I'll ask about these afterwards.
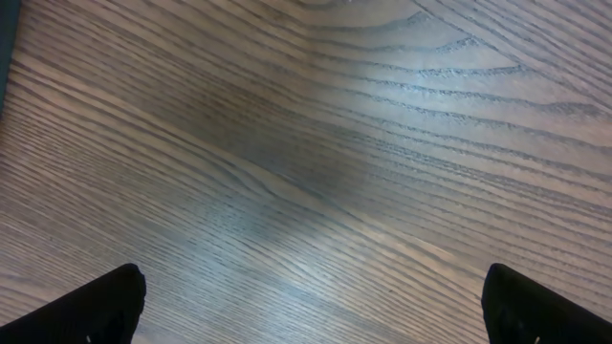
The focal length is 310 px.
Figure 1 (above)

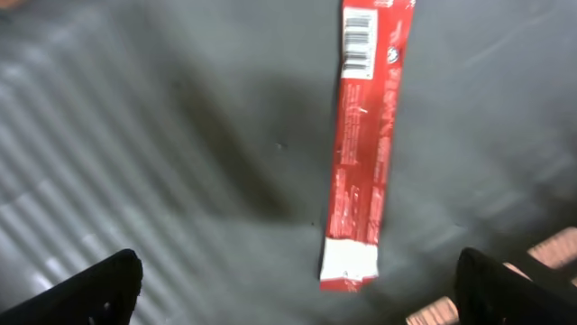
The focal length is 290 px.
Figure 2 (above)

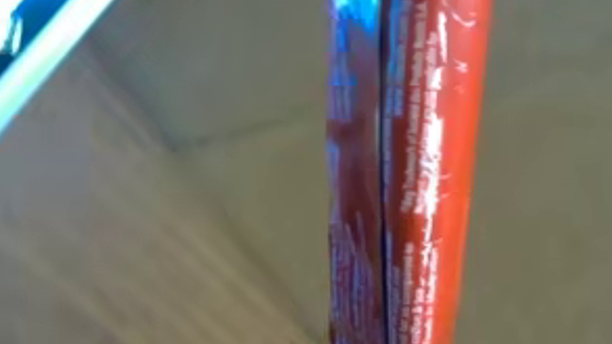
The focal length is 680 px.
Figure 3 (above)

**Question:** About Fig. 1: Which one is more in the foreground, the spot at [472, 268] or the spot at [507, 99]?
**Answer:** the spot at [507, 99]

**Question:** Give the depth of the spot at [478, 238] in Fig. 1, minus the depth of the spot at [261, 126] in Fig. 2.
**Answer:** 5.3 cm

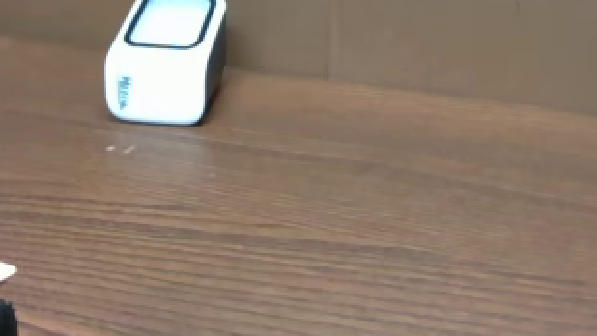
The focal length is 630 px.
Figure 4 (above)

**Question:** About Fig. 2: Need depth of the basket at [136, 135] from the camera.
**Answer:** 15.3 cm

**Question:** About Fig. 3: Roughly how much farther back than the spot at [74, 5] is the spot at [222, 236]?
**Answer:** 14.4 cm

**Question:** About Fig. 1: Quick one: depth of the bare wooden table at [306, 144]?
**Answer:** 19.3 cm

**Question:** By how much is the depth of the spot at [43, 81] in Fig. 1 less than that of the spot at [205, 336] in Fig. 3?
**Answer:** 6.4 cm

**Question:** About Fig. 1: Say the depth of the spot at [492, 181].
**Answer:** 19.4 cm

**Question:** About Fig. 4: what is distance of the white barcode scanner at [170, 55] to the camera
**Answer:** 53.1 cm

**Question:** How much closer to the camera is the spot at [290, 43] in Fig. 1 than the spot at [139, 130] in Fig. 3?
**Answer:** 6.8 cm

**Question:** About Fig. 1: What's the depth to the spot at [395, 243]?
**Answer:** 20.9 cm

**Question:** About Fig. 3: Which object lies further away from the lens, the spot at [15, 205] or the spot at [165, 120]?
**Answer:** the spot at [165, 120]

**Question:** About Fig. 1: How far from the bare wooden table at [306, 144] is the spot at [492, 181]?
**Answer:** 11.9 cm

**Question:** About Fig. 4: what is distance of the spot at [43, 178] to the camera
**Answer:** 47.7 cm

